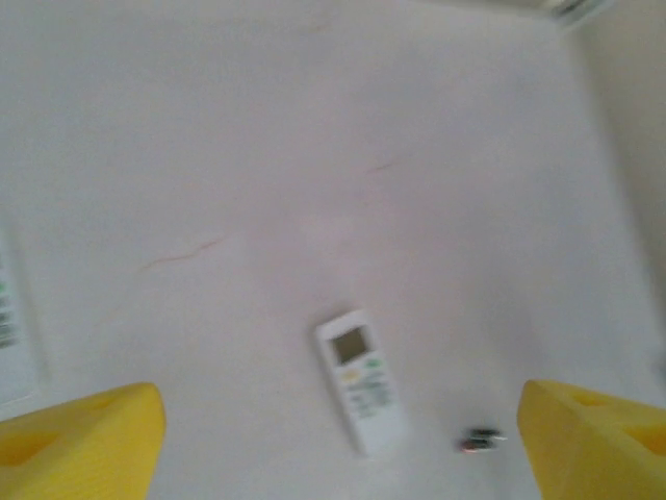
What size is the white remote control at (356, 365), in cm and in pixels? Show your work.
Actual span ≈ 12.6 cm
Edges: (339, 318), (387, 445)
Apparent span = √((387 - 339)² + (445 - 318)²) = 136 px
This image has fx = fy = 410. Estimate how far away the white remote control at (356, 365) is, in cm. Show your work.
Depth = focal length · actual span / apparent span = 410 · 12.6 / 136 = 38.0 cm
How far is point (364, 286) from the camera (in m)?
0.41
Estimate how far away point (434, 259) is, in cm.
45.9
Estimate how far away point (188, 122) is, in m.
0.37
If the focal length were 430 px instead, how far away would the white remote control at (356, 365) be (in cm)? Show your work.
Depth = focal length · actual span / apparent span = 430 · 12.6 / 136 = 39.8 cm
